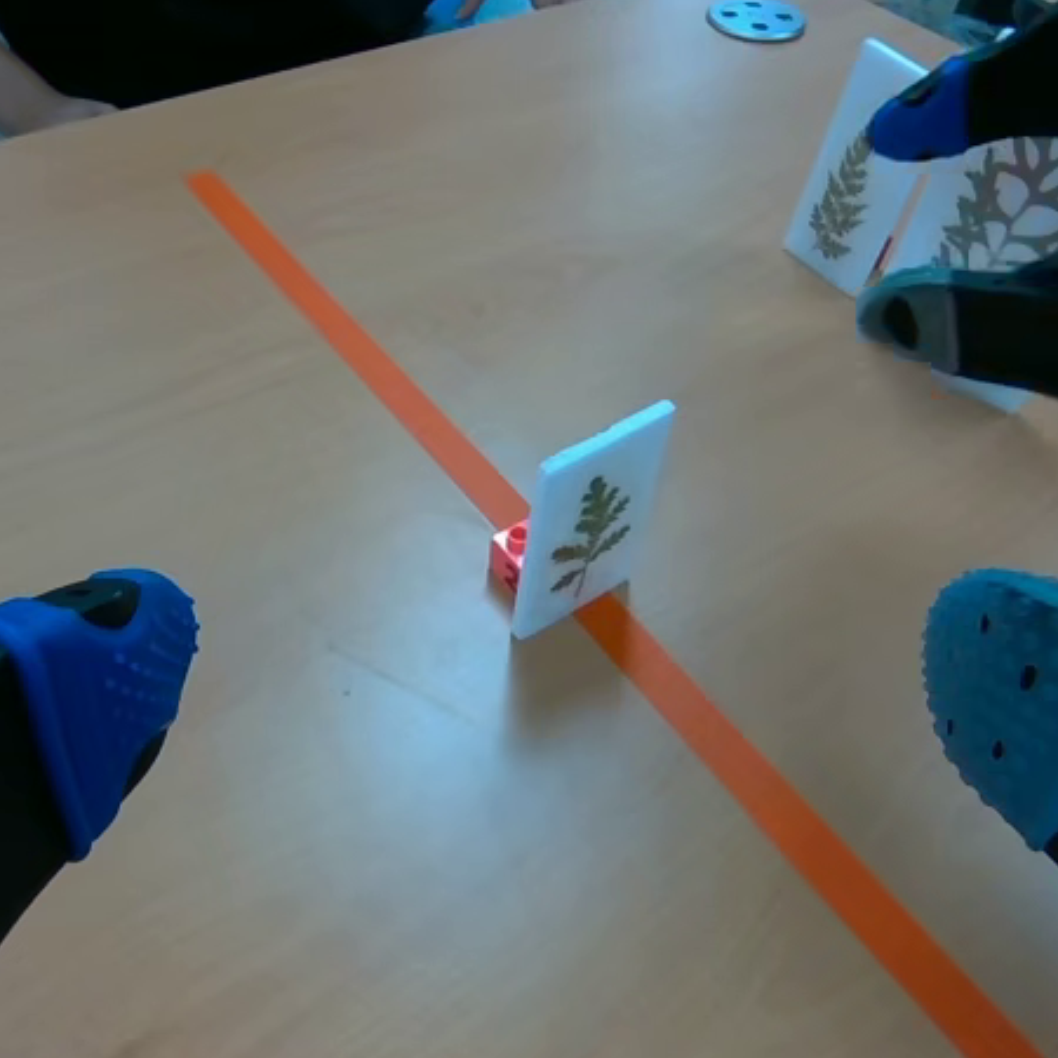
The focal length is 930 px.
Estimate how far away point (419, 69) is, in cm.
63.8
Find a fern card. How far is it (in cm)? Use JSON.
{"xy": [598, 490], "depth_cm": 31.3}
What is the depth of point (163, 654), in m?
0.104
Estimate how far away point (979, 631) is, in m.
0.099
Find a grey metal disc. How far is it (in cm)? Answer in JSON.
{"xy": [748, 19], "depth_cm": 72.0}
